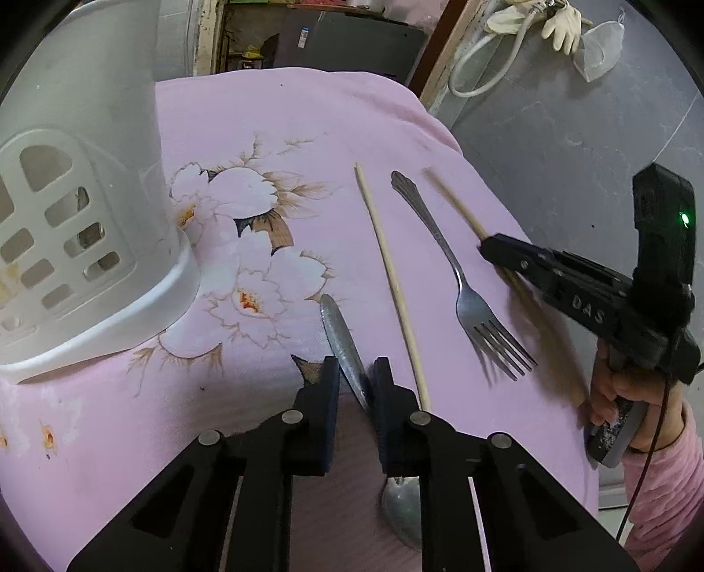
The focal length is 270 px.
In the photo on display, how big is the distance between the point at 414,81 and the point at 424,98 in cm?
9.4

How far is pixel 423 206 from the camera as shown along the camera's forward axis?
0.196m

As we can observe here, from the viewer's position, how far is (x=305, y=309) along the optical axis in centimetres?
13.0

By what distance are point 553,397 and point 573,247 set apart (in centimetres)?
62.1

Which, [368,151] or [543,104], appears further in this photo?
[543,104]

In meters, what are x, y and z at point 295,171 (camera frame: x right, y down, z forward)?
(-0.042, -0.091, 0.178)

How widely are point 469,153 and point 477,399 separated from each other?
920mm

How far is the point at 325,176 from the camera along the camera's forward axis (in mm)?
185

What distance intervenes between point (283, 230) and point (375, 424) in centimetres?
11.6

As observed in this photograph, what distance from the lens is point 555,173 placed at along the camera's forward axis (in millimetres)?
522

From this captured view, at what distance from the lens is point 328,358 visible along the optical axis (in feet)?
0.369

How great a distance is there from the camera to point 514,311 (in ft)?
0.559

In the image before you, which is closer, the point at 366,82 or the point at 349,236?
the point at 349,236

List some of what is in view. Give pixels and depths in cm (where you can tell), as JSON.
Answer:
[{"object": "wooden chopstick", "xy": [391, 282], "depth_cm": 15.3}, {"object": "metal fork", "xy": [462, 282], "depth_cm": 16.5}, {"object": "white utensil holder", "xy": [88, 211]}, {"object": "metal spoon", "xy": [343, 343], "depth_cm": 12.7}]

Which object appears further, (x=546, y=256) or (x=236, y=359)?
(x=546, y=256)

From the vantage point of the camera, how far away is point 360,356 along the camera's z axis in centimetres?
12.8

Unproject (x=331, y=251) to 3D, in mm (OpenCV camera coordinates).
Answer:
(-13, -26, 154)

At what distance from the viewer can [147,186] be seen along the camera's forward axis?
0.206 ft
